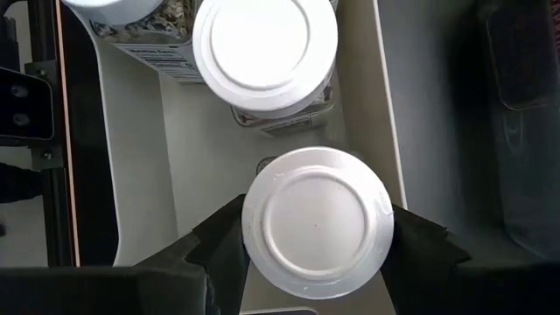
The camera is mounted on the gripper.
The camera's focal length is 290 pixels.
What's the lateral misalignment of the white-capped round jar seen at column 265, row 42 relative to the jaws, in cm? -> For the white-capped round jar seen at column 265, row 42: 1.6 centimeters to the left.
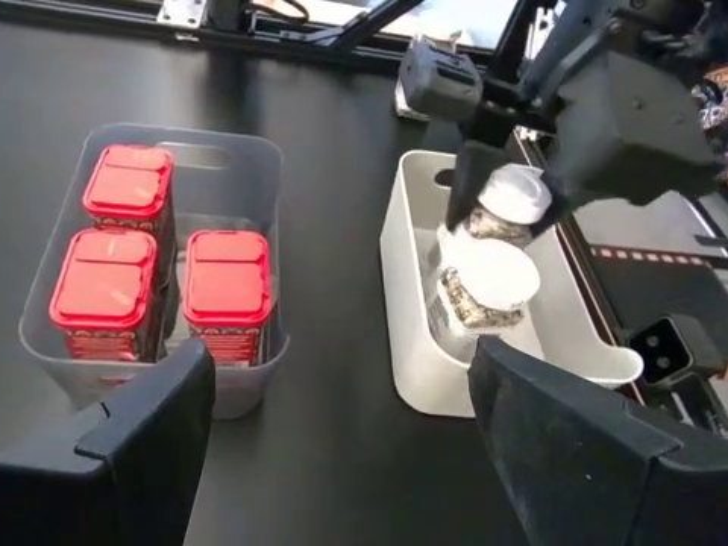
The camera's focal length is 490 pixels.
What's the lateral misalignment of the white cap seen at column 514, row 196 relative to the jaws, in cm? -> For the white cap seen at column 514, row 196: 12.2 centimeters to the right.
